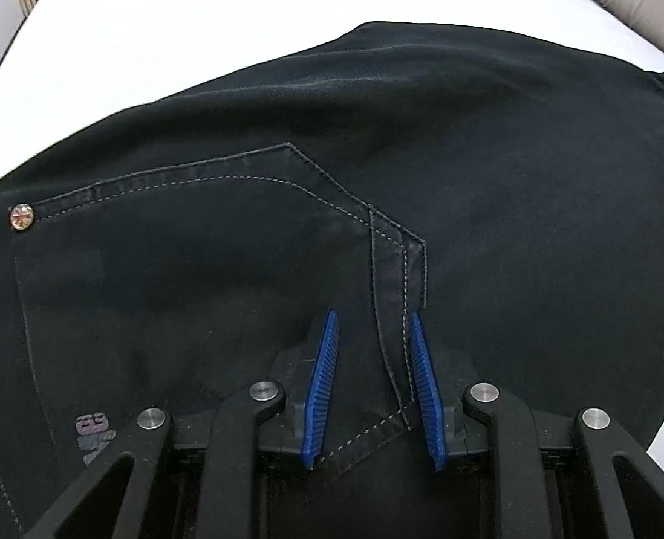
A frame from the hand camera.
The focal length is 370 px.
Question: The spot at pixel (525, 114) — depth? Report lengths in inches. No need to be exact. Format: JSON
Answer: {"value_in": 7}

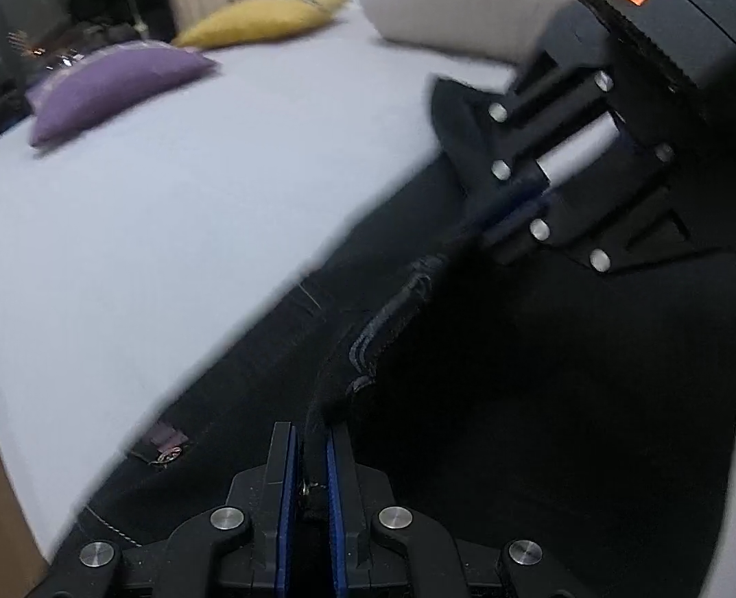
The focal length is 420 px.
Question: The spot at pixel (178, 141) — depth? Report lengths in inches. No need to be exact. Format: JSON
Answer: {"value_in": 21}

